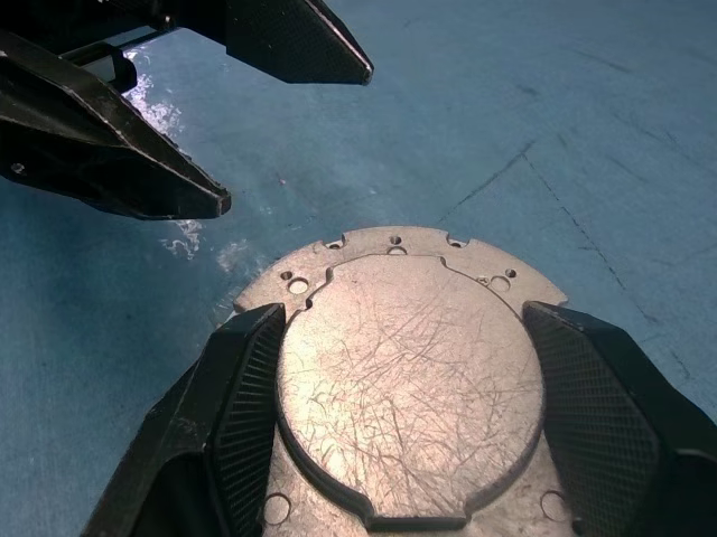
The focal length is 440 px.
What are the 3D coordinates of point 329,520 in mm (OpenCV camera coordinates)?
(-4, 44, 77)

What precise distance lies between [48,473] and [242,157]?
0.428ft

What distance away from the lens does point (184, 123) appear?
20.1 cm

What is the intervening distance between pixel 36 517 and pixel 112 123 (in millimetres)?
98

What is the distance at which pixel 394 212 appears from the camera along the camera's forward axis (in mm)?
174

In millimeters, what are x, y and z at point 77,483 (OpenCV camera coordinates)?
(-71, 55, 112)

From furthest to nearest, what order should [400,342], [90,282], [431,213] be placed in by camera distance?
1. [431,213]
2. [90,282]
3. [400,342]

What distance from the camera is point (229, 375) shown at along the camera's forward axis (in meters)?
0.074

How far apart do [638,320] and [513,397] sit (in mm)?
91

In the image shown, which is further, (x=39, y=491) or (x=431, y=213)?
(x=431, y=213)

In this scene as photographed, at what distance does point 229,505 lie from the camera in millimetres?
65

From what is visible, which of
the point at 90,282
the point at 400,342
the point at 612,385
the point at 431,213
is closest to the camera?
the point at 612,385

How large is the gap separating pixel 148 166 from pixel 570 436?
3.59 inches

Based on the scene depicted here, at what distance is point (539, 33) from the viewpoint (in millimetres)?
268

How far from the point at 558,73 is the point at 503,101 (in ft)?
0.156

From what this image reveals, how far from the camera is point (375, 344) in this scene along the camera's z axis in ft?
0.308

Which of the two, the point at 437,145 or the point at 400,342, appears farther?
the point at 437,145

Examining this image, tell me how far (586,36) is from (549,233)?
0.176 m

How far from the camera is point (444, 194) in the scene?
181 millimetres

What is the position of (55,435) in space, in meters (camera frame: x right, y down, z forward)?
(-0.081, 0.045, 0.119)

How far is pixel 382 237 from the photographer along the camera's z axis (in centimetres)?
12.3

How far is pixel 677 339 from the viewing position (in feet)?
0.478

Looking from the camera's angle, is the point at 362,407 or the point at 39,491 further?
the point at 39,491
